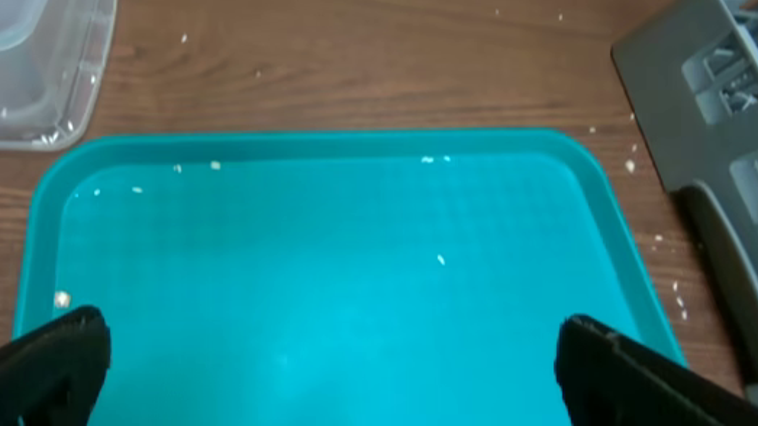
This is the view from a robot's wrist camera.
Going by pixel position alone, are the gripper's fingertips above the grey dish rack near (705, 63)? No.
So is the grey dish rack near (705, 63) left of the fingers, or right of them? Pretty sure it's right.
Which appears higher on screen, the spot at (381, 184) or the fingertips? The spot at (381, 184) is higher in the camera image.
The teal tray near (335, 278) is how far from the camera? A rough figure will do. 31 cm.
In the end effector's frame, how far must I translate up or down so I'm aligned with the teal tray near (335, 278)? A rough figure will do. Move the gripper 13 cm down.
